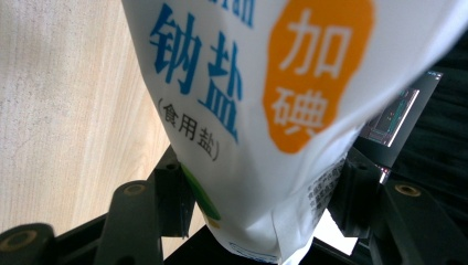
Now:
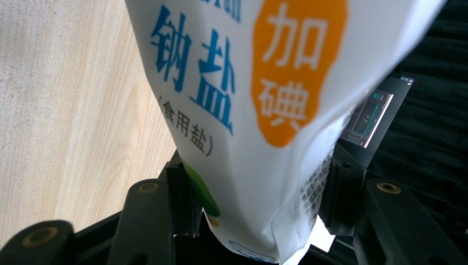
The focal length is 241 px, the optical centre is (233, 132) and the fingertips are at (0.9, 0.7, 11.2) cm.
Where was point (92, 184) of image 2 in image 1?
[109, 182]
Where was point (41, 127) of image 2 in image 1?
[59, 124]
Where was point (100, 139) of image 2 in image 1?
[117, 137]
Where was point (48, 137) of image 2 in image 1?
[65, 134]
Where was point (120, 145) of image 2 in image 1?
[137, 143]
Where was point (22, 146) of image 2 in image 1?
[41, 143]
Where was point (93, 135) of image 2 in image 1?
[109, 132]
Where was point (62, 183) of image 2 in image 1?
[80, 180]
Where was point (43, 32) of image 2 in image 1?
[59, 29]
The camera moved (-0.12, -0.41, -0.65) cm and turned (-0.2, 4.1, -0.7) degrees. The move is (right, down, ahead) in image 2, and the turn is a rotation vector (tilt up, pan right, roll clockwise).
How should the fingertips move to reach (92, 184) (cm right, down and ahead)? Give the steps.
Match in image 1: (109, 182)
Lens distortion: small
Without the rotation = (109, 182) rotated by (0.2, -4.1, 0.7) degrees = (86, 181)
Parallax in x = 86 - 92 = -6 px, too small to triangulate
Estimated depth: about 22.0 cm
Right of the camera: about -13.0 cm
Down from the camera: about 4.9 cm
Offset = (right, down, depth) - fingertips = (-13.0, 4.9, 22.0) - (0.9, 0.7, 11.2) = (-13.9, 4.2, 10.8) cm
Between the fingers? no
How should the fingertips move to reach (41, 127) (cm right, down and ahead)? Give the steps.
Match in image 1: (59, 124)
Lens distortion: small
Without the rotation = (59, 124) rotated by (0.2, -4.1, 0.7) degrees = (31, 120)
Parallax in x = 31 - 41 = -10 px
Pixels from centre = 31 - 233 = -202 px
Depth = (focal length * move right - pixels from centre * move ahead) / parallax = (241 * (-0.12) - (-202) * (-0.65)) / (-10) = (-28.92 - 131.3) / (-10) = -160.22 / (-10) = 16.0 cm
Right of the camera: about -12.9 cm
Down from the camera: about -0.3 cm
Offset = (right, down, depth) - fingertips = (-12.9, -0.3, 16.0) - (0.9, 0.7, 11.2) = (-13.8, -1.0, 4.8) cm
Between the fingers? no
